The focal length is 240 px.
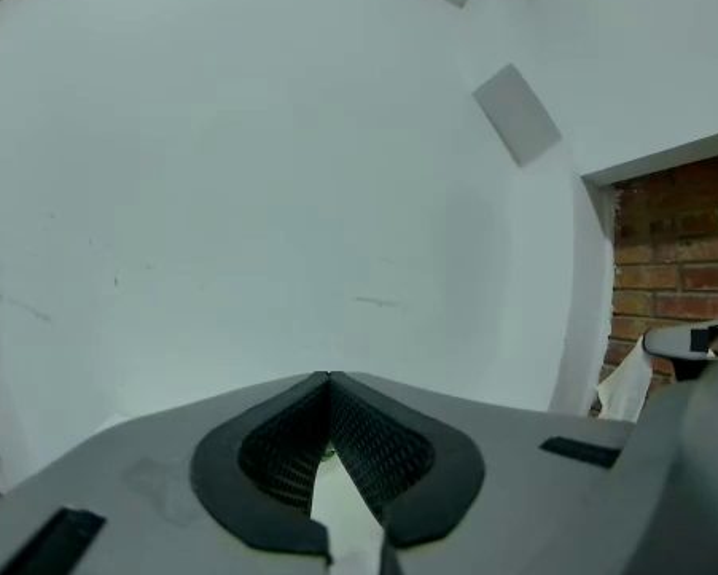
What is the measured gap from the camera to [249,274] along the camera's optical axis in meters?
0.366

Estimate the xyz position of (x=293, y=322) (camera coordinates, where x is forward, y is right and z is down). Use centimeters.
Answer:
(39.6, -10.9, 6.1)

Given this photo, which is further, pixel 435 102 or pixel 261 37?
pixel 435 102

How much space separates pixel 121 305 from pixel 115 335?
0.058 meters

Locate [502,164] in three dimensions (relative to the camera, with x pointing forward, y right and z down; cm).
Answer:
(54.2, 38.1, -30.4)

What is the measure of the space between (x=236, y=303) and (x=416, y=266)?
13.18 inches

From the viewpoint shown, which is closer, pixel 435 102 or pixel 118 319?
pixel 118 319

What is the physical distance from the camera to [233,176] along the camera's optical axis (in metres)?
0.343

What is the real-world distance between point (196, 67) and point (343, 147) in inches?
13.80

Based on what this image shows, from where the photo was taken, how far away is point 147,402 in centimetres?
31.7

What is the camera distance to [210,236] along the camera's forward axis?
1.117ft

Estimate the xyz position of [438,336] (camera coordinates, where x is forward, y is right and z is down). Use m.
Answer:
(0.494, 0.164, 0.102)

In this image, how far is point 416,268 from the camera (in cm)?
46.7

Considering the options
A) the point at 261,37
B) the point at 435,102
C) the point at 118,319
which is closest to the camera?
the point at 118,319

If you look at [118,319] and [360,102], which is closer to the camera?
[118,319]

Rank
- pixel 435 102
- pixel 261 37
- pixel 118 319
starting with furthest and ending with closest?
pixel 435 102 > pixel 261 37 > pixel 118 319

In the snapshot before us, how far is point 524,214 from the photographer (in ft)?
1.773

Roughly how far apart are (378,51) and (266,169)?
16.27 inches

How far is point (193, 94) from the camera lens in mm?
298

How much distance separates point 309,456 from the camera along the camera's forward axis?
9.3 cm

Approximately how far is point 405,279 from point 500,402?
388mm

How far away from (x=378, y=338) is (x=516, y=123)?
2.005ft

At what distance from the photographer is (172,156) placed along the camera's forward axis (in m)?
0.302
